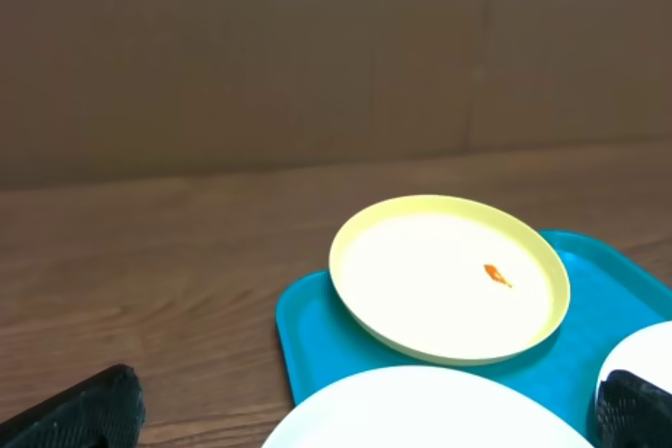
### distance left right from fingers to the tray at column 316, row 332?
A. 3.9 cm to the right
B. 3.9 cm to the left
B. 3.9 cm to the left

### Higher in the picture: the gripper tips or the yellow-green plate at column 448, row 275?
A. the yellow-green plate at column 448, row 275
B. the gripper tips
A. the yellow-green plate at column 448, row 275

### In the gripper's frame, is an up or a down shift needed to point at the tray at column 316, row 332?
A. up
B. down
B. down

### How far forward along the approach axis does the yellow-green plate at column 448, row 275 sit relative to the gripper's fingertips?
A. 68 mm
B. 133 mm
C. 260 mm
C. 260 mm

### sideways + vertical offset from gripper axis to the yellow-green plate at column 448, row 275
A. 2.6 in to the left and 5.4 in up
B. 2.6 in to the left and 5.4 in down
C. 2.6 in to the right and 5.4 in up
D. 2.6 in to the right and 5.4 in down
D. 2.6 in to the right and 5.4 in down

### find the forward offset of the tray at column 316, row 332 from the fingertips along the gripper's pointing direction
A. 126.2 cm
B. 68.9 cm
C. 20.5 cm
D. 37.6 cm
C. 20.5 cm

